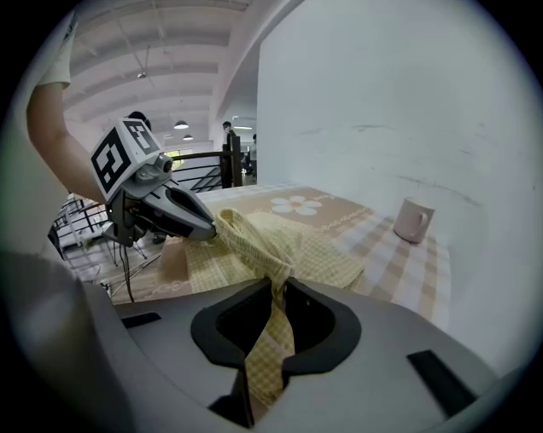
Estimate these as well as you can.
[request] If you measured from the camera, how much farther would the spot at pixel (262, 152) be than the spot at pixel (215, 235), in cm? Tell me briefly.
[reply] Just about 88.6 cm.
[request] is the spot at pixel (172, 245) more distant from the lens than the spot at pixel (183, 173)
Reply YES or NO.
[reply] NO
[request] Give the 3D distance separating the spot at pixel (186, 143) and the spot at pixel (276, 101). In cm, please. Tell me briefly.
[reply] About 583.6 cm, straight-line.
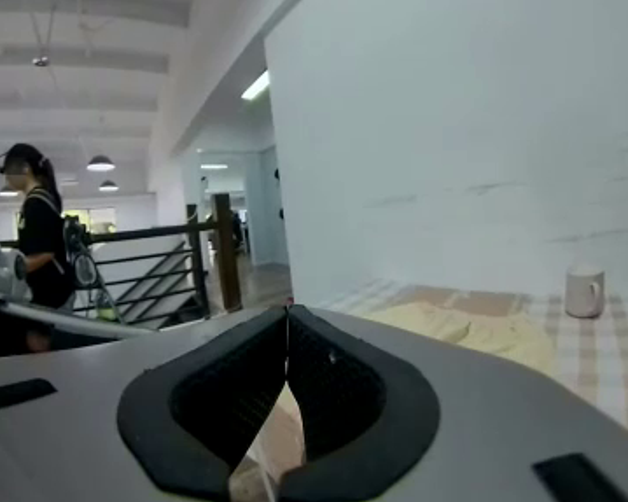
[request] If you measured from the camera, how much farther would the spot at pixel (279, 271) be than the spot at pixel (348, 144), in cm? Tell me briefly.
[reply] Just about 368.4 cm.
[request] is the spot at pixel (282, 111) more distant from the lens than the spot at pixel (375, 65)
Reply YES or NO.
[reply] YES
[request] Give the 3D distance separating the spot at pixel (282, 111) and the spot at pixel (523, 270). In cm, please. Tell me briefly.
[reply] About 123.2 cm, straight-line.
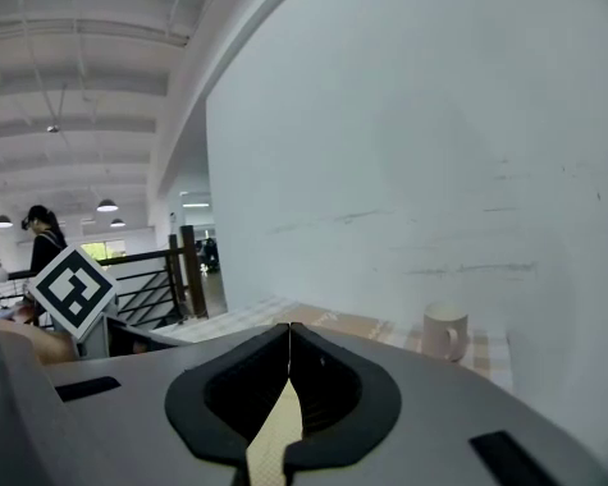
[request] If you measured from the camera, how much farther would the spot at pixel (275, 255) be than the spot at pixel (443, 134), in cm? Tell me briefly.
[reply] Just about 44.5 cm.
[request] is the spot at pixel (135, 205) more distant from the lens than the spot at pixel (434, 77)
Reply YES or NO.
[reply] YES
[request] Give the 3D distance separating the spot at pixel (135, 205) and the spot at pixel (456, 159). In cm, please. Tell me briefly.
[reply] About 641.7 cm, straight-line.
